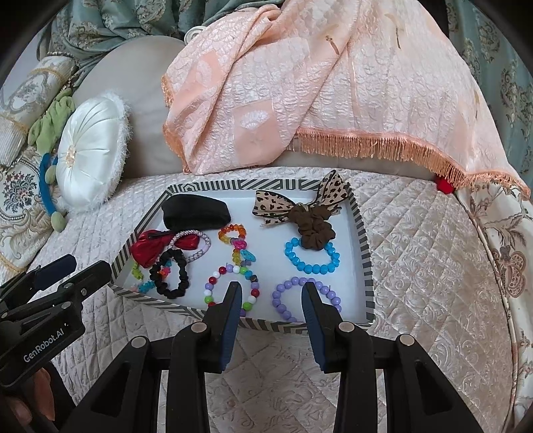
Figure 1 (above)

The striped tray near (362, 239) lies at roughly 0.227 meters from the camera.
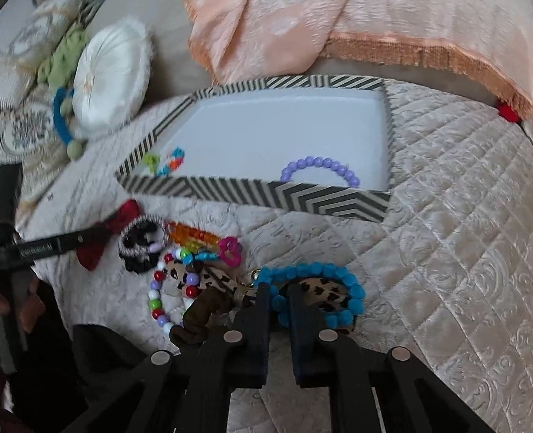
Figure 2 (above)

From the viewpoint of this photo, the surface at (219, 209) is 0.226 meters away.
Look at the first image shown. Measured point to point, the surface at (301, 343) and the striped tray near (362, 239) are 0.137 meters apart.
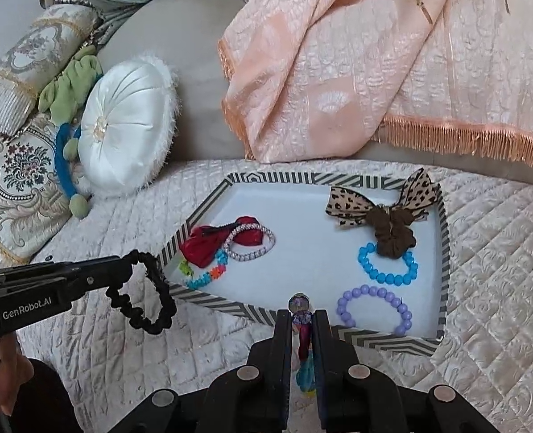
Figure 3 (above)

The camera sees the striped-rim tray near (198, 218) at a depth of 0.403 meters.
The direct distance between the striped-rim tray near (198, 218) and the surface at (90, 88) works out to 0.765 meters.
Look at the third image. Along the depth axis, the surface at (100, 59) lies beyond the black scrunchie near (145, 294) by 0.396 meters.
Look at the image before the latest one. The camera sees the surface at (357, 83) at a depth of 0.280 meters.
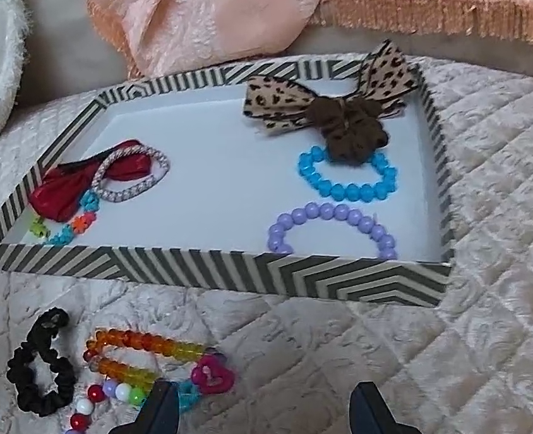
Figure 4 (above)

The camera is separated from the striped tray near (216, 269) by 0.198 meters.
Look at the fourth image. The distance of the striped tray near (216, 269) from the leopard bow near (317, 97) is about 0.173 meters.
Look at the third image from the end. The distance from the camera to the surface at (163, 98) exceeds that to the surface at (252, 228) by 0.427 meters.
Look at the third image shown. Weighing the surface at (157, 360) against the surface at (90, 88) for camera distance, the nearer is the surface at (157, 360).
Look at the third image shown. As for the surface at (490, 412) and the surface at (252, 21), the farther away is the surface at (252, 21).
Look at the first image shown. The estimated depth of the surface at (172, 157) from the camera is 0.511 meters.
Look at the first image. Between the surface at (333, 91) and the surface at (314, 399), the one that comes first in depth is the surface at (314, 399).
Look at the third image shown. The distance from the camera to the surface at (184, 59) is 0.577 meters.
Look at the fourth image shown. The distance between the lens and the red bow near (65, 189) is 0.300 meters.
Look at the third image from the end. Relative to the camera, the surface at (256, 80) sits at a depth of 0.335 meters.
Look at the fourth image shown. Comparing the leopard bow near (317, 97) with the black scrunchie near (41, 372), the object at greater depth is the leopard bow.
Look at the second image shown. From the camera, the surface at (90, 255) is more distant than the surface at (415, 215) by 0.048 meters.
